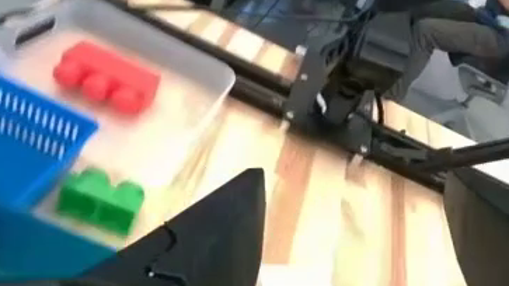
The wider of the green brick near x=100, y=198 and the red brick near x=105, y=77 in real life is the red brick.
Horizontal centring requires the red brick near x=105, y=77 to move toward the right.
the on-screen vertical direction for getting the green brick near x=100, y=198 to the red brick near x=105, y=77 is up
